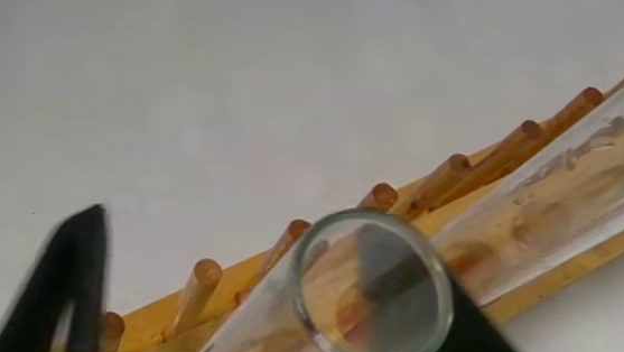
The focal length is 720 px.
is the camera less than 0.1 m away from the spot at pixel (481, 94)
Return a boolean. False
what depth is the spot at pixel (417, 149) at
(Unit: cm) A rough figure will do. The camera is 33 cm from the spot at pixel (417, 149).
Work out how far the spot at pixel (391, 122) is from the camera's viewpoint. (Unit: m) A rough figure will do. The spot at pixel (391, 122) sits about 0.33 m away.
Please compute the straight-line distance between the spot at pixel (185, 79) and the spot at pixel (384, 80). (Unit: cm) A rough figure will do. The distance is about 9 cm.
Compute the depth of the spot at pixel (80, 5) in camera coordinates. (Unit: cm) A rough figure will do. Estimated at 31 cm.
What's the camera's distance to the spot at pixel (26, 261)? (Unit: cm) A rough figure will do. 25 cm from the camera.
